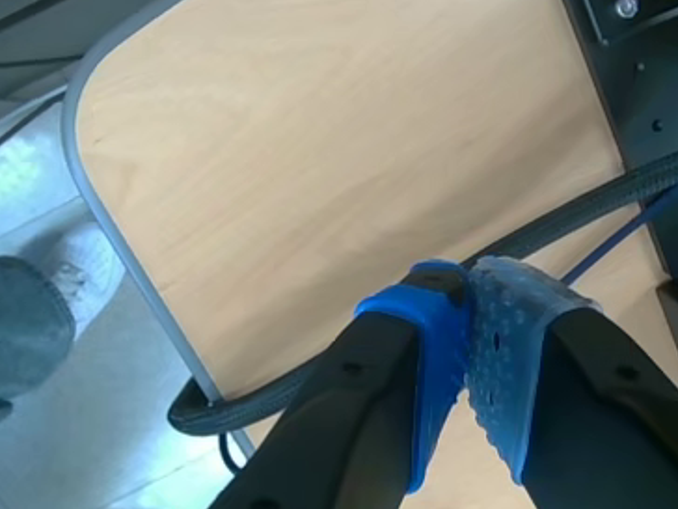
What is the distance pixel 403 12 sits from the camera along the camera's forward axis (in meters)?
0.336

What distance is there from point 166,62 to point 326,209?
9.9 centimetres

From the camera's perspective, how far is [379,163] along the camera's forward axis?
1.162ft

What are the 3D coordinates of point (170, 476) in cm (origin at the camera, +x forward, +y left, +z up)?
(118.7, 26.8, -35.5)

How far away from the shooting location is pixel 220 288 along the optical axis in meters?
0.367

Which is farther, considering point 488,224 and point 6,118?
point 6,118

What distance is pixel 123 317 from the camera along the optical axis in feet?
3.672

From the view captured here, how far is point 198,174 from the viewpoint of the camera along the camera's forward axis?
1.155 feet

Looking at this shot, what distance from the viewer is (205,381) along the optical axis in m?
0.379

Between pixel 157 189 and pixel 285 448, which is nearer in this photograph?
pixel 285 448

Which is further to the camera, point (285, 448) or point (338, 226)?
point (338, 226)

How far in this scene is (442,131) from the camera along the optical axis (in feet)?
1.153

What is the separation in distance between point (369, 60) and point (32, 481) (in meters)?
1.070

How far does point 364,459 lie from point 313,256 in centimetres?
28.5

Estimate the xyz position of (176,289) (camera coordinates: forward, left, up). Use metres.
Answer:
(0.366, 0.079, -0.017)

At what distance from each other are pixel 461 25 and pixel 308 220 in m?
0.117

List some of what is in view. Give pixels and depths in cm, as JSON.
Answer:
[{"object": "wooden desk", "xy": [339, 86], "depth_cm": 34.4}]

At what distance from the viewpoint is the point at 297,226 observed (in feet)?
1.183
